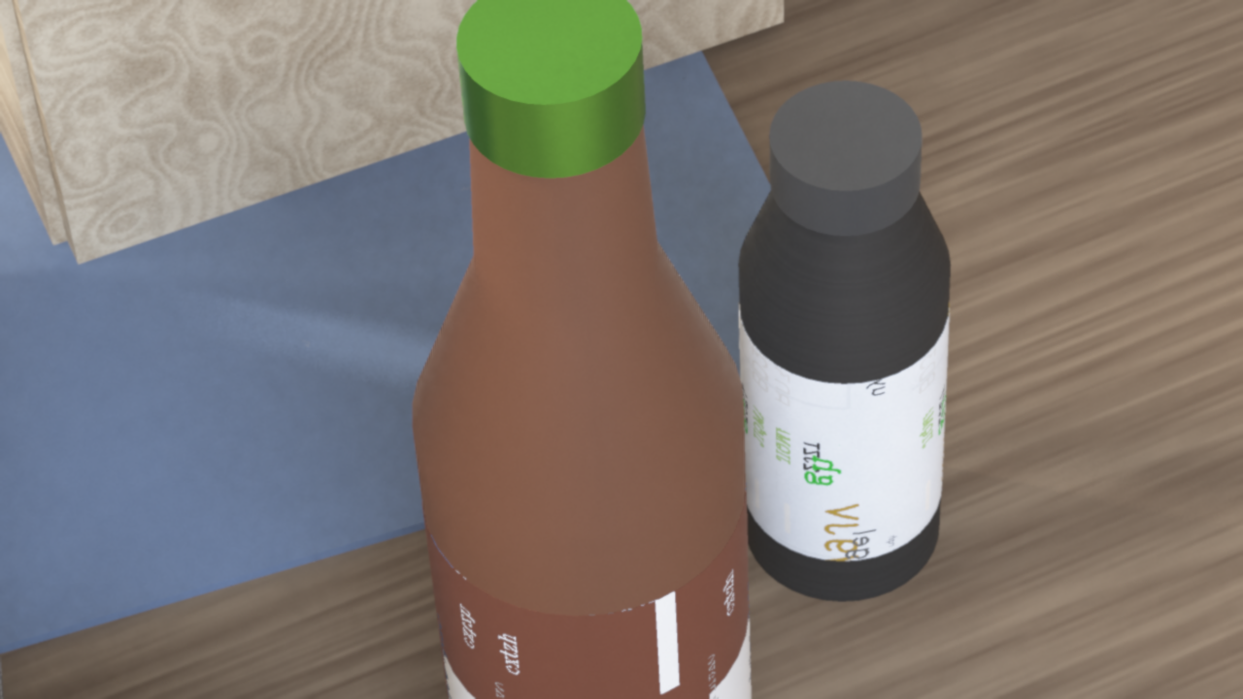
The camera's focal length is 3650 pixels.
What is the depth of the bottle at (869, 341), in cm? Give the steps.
Real size ≈ 4.2 cm
Edges: (740, 341), (947, 341)
Size in pixels = 947 - 740 = 207 px
Depth = focal length * real size / size in pixels = 3650 * 4.2 / 207 = 74.1 cm
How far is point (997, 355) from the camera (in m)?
0.84
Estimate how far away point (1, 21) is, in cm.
81.6
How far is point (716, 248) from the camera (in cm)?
86.3
